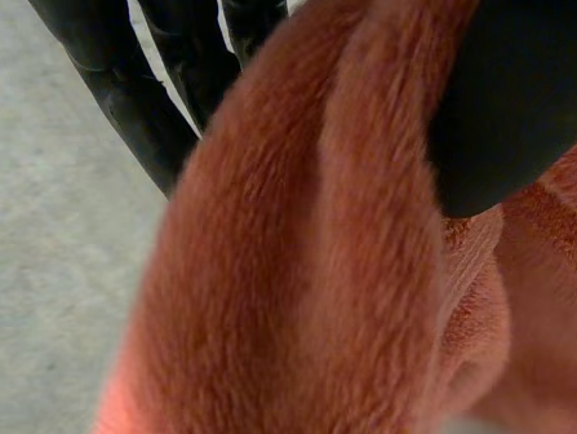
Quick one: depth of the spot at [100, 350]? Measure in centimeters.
It's 63.6 cm away.
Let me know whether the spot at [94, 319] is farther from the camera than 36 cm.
yes
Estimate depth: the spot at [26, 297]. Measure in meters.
0.598 m, roughly.
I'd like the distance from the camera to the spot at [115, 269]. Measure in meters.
The spot at [115, 269] sits about 0.641 m away.
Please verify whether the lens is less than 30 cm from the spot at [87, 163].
no
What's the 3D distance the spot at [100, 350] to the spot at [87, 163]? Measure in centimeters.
My estimate is 22.9 cm.
